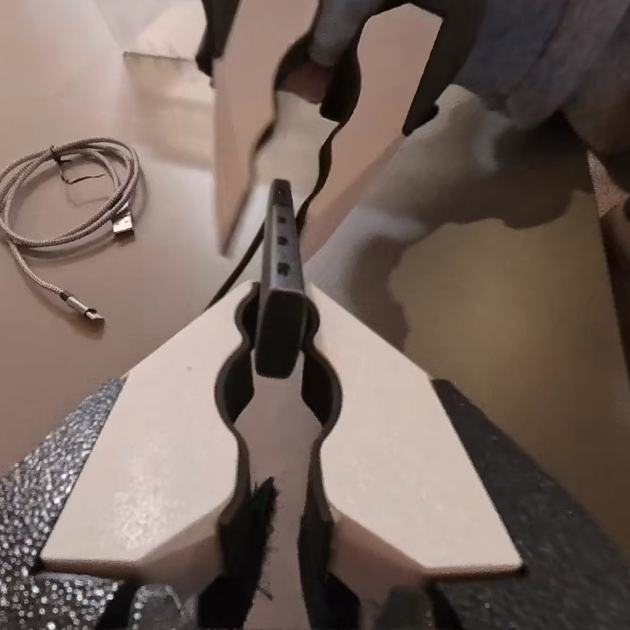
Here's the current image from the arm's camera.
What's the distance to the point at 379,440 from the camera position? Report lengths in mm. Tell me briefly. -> 82 mm or so.
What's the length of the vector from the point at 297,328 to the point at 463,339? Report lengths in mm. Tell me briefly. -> 151 mm
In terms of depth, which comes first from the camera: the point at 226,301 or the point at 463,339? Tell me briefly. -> I'd say the point at 226,301.
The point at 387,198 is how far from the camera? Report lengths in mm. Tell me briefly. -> About 297 mm.
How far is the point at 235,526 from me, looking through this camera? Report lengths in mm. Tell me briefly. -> Around 69 mm.
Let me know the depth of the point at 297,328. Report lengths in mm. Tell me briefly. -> It's about 106 mm away.
